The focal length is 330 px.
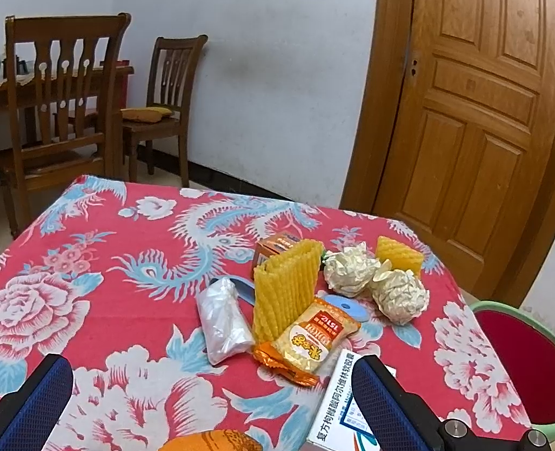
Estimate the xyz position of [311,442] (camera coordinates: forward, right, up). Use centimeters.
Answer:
(17.2, 2.6, -13.0)

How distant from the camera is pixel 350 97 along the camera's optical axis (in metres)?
1.388

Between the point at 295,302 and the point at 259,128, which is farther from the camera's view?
the point at 259,128

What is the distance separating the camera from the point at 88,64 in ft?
2.800

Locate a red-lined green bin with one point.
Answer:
(536, 367)

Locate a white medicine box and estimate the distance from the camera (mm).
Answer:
(347, 416), 193 mm

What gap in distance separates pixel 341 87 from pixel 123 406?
1.477 m

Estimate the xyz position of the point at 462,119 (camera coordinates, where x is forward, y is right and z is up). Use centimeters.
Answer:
(134.8, 88.7, 50.8)

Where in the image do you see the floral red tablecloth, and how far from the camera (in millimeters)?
(93,324), 238 millimeters

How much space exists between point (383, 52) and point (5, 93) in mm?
1440

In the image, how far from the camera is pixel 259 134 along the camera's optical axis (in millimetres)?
1718

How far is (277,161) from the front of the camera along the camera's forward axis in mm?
1713

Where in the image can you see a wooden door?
[482, 81]

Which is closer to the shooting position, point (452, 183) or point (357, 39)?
point (357, 39)

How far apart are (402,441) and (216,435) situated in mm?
130

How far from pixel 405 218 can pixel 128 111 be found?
1.596 meters

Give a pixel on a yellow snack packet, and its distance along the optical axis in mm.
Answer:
[312, 340], 247 mm

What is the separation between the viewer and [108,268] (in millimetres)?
309

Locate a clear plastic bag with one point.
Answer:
(223, 321)

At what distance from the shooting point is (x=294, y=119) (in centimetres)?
158.3

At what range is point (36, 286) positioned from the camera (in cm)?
25.8

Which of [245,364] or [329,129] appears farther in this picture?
[329,129]

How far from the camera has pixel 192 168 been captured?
2.042 m
